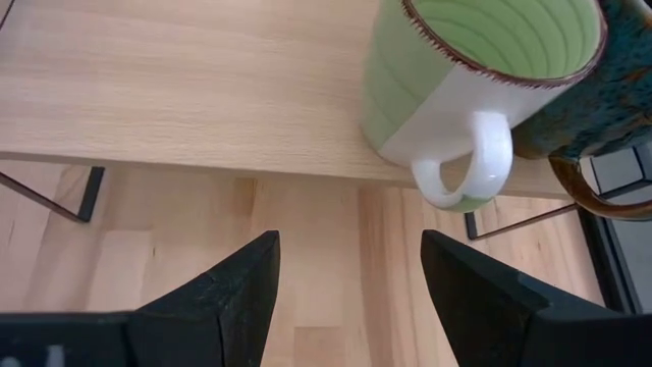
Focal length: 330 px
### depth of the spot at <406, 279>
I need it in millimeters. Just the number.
336

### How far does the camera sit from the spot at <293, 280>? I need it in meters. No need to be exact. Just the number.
0.32

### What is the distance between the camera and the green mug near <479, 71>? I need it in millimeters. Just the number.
115

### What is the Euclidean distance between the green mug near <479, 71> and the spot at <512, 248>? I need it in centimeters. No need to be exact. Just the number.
32

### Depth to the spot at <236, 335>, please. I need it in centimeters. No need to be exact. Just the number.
7

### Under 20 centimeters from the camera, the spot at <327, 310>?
no

